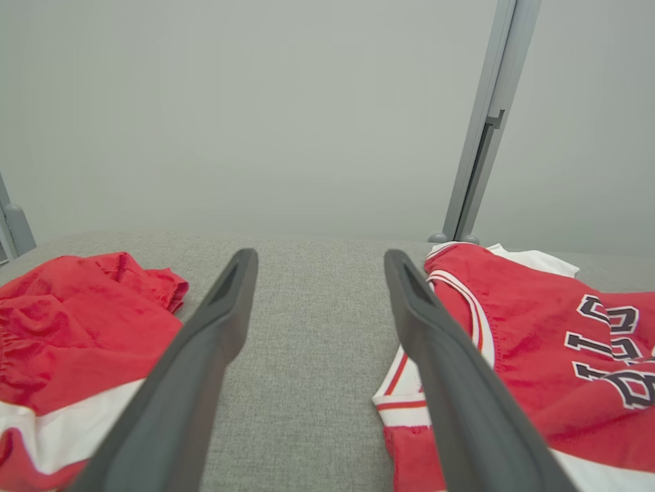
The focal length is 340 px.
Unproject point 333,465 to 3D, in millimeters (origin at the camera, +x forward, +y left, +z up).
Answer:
(181, -3, -118)

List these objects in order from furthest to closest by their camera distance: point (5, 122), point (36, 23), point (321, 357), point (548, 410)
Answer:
point (5, 122)
point (36, 23)
point (321, 357)
point (548, 410)

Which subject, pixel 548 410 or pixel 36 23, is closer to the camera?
pixel 548 410

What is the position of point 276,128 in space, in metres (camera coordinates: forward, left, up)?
(0.630, 0.097, 0.223)

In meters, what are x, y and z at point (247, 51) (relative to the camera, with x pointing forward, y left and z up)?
(0.567, 0.139, 0.338)

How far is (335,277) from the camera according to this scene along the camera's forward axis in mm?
338

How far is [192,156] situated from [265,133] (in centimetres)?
15.6

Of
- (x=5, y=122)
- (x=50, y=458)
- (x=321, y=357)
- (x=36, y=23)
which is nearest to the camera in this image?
(x=50, y=458)

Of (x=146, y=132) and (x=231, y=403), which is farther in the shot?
(x=146, y=132)

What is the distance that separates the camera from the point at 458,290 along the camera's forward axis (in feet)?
0.90

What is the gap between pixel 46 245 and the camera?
0.41 meters

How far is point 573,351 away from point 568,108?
1.771 ft

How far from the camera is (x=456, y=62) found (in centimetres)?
56.1

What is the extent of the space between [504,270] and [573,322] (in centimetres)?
6.6

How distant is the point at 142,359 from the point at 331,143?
536 mm

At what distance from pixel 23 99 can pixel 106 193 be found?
0.739 ft

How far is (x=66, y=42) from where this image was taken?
1.857ft

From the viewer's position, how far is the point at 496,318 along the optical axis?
0.869 ft

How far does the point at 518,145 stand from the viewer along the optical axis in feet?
2.05

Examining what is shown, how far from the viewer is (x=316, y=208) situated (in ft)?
2.32

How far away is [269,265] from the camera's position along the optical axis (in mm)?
353

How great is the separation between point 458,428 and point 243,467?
162 millimetres

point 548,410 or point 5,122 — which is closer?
point 548,410
